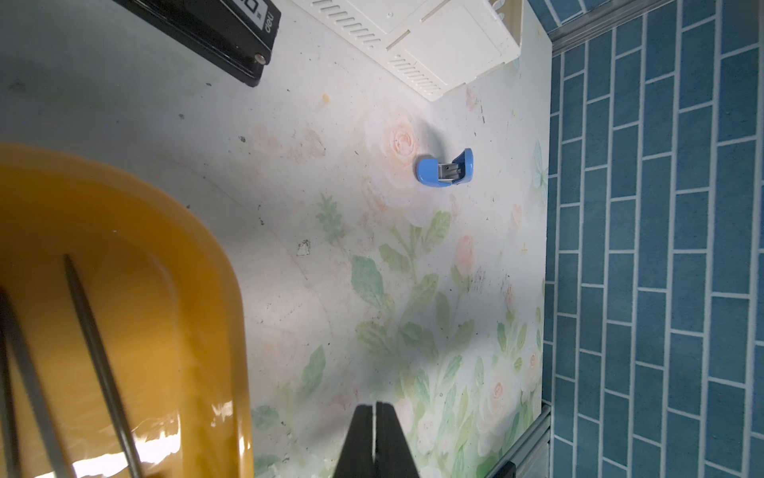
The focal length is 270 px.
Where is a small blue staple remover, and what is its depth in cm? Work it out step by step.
Pixel: (436, 175)
Edges: (417, 176), (473, 164)
Span in the image = √((473 − 417)² + (176 − 164)²) = 57 px
Physical span ≈ 5.3 cm
Distance from the camera = focal length × physical span ÷ span in the image = 270 × 5.3 ÷ 57 = 25.1 cm
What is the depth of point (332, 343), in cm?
21.2
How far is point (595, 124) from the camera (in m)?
0.541
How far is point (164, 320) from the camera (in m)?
0.139
